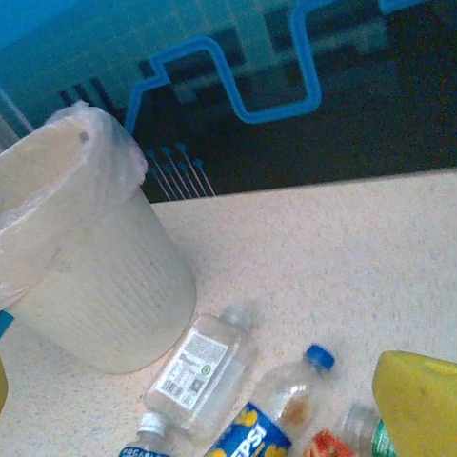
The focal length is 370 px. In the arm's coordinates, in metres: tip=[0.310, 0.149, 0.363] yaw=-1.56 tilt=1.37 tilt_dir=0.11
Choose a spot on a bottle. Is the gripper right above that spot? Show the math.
Bottle: at (279, 411)
Going straight down, the gripper lands: below the image
Error right in the image ≈ -0.038 m
Error up in the image ≈ 0.124 m
Image right, in the arm's axes = (cos(yaw), sin(yaw)) = (cos(-1.56), sin(-1.56)) = (0.011, -1.000)
Image up, in the arm's axes = (-sin(yaw), cos(yaw)) = (1.000, 0.011)
Move = error right × image right + error up × image up = -0.038 × (0.011, -1.000) + 0.124 × (1.000, 0.011) = (0.124, 0.039) m
Target = tip + move = (0.310, 0.149) + (0.124, 0.039) = (0.434, 0.188) m
Distance to move = √(0.124² + 0.039²) = 0.130 m
Lined up (within 0.02 m)? 0.130 ≥ 0.02, so no
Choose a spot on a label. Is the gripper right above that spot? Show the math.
Label: at (251, 437)
Going straight down, the gripper lands: below the image
Error right in the image ≈ -0.066 m
Error up in the image ≈ 0.102 m
Image right, in the arm's axes = (cos(yaw), sin(yaw)) = (cos(-1.56), sin(-1.56)) = (0.011, -1.000)
Image up, in the arm's axes = (-sin(yaw), cos(yaw)) = (1.000, 0.011)
Move = error right × image right + error up × image up = -0.066 × (0.011, -1.000) + 0.102 × (1.000, 0.011) = (0.101, 0.067) m
Target = tip + move = (0.310, 0.149) + (0.101, 0.067) = (0.411, 0.216) m
Distance to move = √(0.101² + 0.067²) = 0.121 m
Lined up (within 0.02 m)? 0.121 ≥ 0.02, so no
